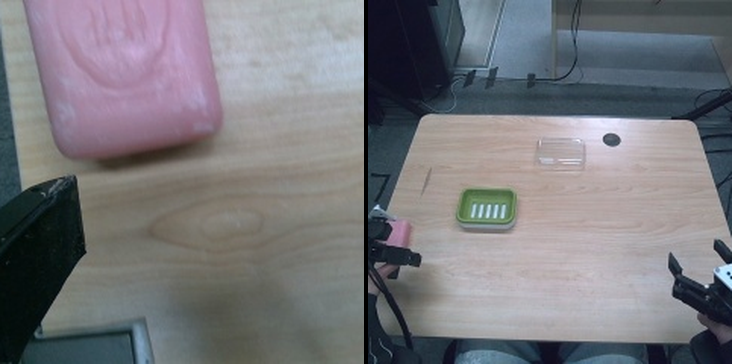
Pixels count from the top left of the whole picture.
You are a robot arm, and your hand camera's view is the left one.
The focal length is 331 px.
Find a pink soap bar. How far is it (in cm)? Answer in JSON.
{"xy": [131, 72], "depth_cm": 9.3}
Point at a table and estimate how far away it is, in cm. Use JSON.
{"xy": [314, 152], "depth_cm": 12.7}
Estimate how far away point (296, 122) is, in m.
0.13
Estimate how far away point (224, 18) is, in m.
0.12
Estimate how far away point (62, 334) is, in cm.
13.4
